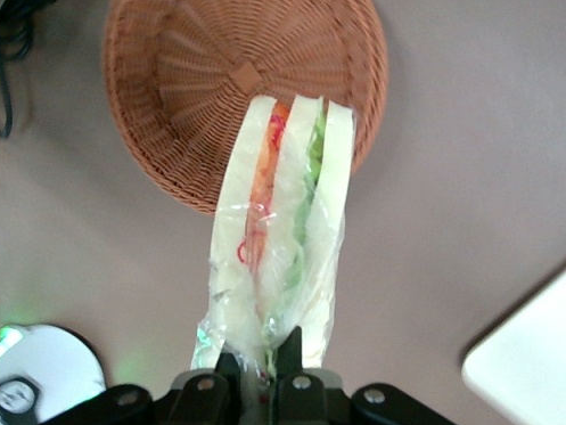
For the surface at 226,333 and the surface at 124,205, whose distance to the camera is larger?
the surface at 124,205
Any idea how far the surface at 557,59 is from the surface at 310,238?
39.3 cm
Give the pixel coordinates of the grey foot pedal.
not found
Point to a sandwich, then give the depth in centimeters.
278,230, 14.6 cm
